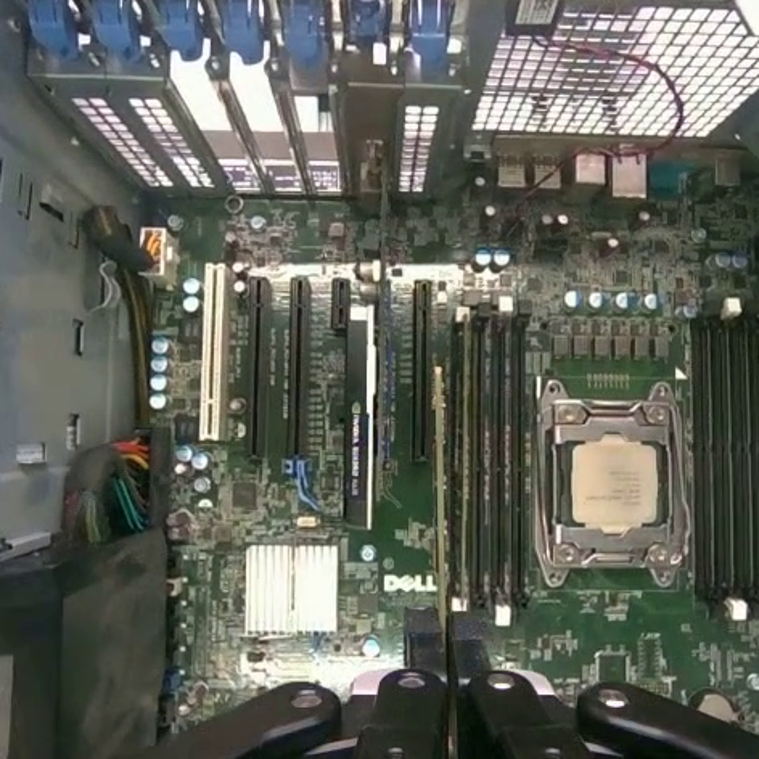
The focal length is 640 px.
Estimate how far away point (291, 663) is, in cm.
31.0
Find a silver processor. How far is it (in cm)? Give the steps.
Position in the image: (611, 483)
Edges: (614, 434), (614, 531)
Size in pixels = 531 - 434 = 97 px
Physical size ~ 4.8 cm
Distance = focal length * physical size / size in pixels = 640 * 4.8 / 97 = 31.7 cm
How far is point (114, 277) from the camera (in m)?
0.284
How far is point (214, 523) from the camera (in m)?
0.313
